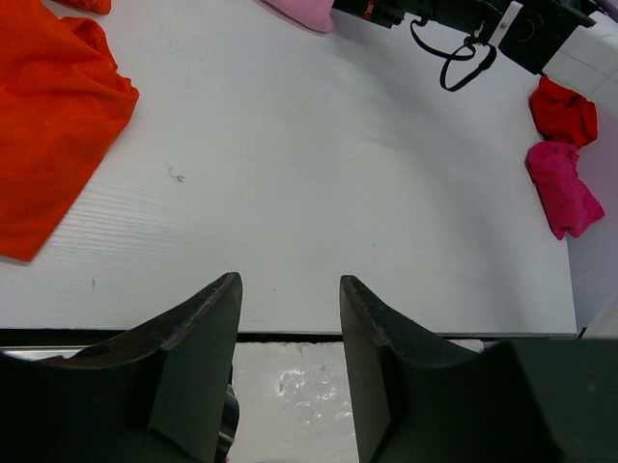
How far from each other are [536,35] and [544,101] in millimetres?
516

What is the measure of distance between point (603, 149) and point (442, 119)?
479mm

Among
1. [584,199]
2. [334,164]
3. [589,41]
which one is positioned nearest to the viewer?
[589,41]

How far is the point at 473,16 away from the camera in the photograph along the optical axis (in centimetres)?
38.6

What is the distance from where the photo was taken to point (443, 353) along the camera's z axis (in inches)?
2.75

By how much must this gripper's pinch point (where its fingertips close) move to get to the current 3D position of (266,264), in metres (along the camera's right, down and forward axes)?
(-0.035, 0.011, 0.237)

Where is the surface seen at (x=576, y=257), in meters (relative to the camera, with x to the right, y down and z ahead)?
(0.596, 0.043, 0.817)

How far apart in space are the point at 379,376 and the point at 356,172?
418mm

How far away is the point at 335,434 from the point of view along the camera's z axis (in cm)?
39.8

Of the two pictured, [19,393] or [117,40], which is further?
[117,40]

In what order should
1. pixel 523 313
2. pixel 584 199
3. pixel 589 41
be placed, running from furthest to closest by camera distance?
pixel 584 199
pixel 523 313
pixel 589 41

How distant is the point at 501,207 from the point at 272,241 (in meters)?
0.466

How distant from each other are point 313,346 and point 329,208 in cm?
15.7

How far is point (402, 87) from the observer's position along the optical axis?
0.556 m

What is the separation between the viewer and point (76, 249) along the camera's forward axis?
0.296 m

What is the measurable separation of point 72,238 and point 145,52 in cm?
18.6

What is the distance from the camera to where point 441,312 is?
0.528 metres

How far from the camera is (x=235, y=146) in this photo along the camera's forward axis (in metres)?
0.388

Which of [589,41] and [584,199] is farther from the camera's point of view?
[584,199]

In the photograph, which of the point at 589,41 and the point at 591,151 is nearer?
the point at 589,41

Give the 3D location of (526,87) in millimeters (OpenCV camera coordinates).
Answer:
(474, -322, 798)

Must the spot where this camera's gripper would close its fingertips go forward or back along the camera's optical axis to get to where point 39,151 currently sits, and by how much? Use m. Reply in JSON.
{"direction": "forward", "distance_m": 0.108}

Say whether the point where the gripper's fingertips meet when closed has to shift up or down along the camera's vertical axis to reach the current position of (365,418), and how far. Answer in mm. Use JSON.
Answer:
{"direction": "down", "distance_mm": 30}

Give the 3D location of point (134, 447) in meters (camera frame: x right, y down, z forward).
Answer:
(-0.029, 0.035, 0.063)

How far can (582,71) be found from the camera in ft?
1.150

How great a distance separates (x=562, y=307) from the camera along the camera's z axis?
0.734 meters

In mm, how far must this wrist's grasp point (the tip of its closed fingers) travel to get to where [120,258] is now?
221
